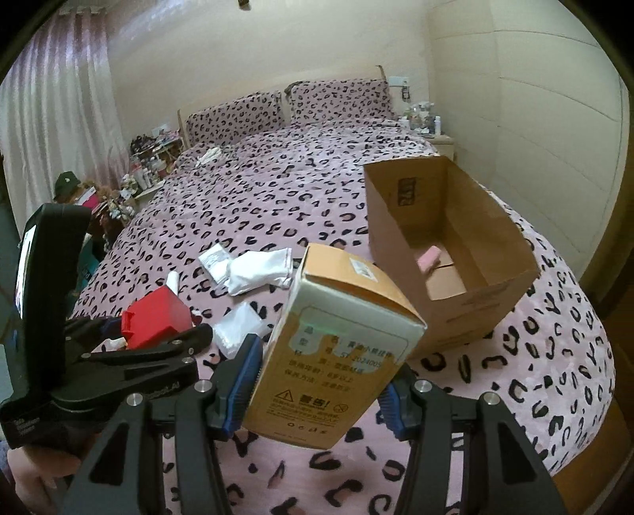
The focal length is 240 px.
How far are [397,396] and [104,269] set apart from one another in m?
0.895

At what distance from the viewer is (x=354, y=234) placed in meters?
0.479

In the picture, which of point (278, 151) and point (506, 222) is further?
point (278, 151)

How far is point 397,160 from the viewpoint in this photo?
0.310 m

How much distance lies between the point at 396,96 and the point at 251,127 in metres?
1.153

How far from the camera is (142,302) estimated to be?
16.3 centimetres

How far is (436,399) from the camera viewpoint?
0.069 m

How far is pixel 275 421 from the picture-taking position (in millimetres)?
90

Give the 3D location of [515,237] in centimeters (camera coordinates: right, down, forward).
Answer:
(23.6, -4.1, 20.6)

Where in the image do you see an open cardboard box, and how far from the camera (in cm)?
(448,254), 38.7 cm

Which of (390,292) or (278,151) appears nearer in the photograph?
(390,292)

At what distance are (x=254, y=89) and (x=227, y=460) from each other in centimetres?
200.6

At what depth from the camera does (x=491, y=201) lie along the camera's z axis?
237 millimetres

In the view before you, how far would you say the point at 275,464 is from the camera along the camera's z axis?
221mm

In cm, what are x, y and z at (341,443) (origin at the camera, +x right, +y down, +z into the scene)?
(3.5, 20.1, 23.2)

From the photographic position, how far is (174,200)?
91.8 cm

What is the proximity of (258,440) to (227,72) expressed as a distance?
211.1 cm
